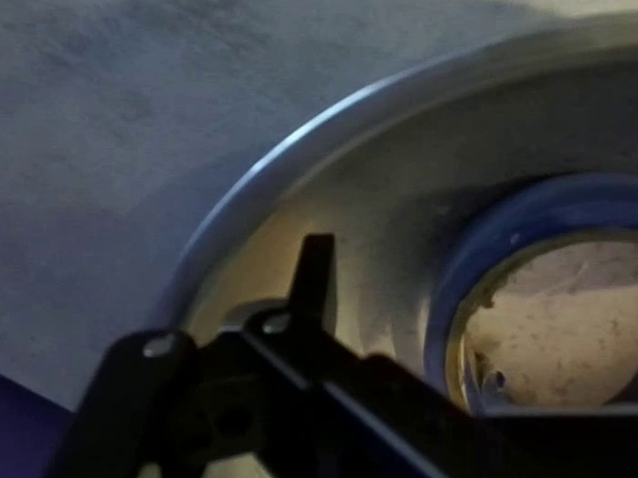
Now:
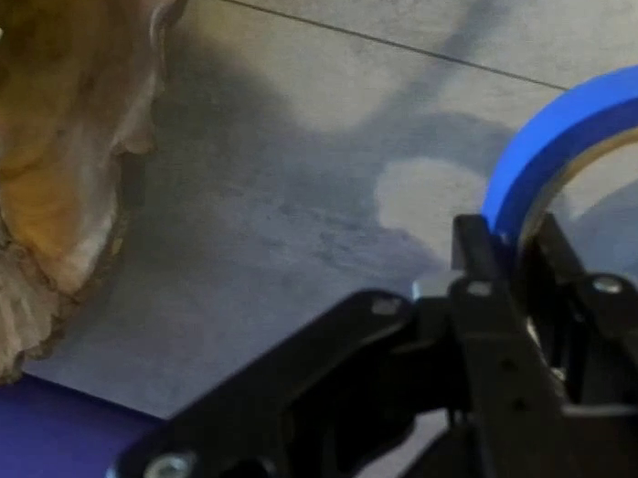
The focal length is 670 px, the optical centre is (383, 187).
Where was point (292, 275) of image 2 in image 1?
out of view
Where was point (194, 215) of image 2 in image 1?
out of view
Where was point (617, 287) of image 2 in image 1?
on the gripper
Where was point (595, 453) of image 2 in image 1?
on the gripper
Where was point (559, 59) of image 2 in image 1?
out of view
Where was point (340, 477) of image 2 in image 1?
on the gripper
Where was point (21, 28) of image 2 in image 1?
out of view
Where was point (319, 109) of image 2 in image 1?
out of view
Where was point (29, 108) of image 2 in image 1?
out of view
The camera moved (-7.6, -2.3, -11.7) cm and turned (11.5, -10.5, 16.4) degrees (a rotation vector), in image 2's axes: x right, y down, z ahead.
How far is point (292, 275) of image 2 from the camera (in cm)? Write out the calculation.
In image 1: out of view, so can't triangulate
Estimated depth ≈ 32.8 cm
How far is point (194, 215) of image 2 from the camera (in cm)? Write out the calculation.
In image 1: out of view, so can't triangulate
Estimated depth ≈ 33.1 cm
